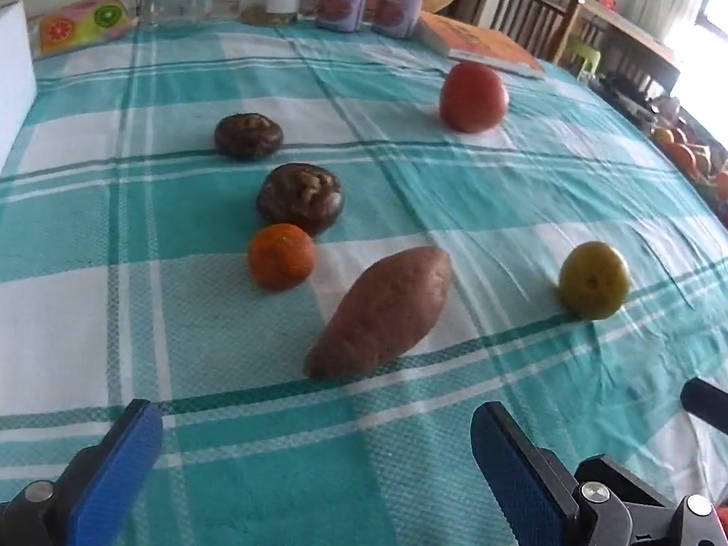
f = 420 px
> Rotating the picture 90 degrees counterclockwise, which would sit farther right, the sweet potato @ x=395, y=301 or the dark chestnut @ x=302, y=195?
The sweet potato.
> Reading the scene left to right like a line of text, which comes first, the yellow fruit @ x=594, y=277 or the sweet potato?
The sweet potato.
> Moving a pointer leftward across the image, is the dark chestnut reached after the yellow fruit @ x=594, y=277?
Yes.
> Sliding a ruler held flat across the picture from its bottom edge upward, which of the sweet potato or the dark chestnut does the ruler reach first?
The sweet potato.
